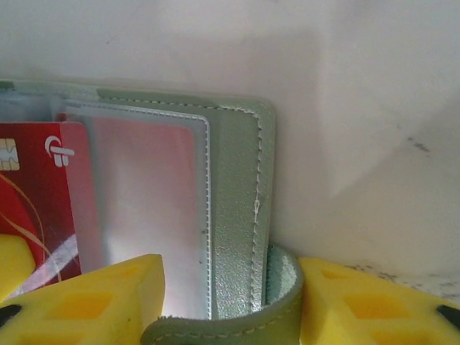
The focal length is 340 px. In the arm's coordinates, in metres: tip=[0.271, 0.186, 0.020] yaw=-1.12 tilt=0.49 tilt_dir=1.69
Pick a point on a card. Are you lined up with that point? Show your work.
Card: pixel (24, 175)
Spot straight below the gripper: (240, 258)
Offset right in the picture ≈ -0.075 m
Offset up in the picture ≈ 0.019 m
Picture right, in the arm's axes = (cos(yaw), sin(yaw)) = (cos(-1.12), sin(-1.12)) = (0.436, -0.900)
Picture up, in the arm's axes = (-sin(yaw), cos(yaw)) = (0.900, 0.436)
Move = offset right × picture right + offset up × picture up = -0.075 × (0.436, -0.900) + 0.019 × (0.900, 0.436) = (-0.016, 0.076) m
New position = tip + move = (0.271, 0.186) + (-0.016, 0.076) = (0.255, 0.262) m
Length of the move = √((-0.016)² + 0.076²) = 0.078 m
Lined up (within 0.02 m)? 0.078 ≥ 0.02, so no
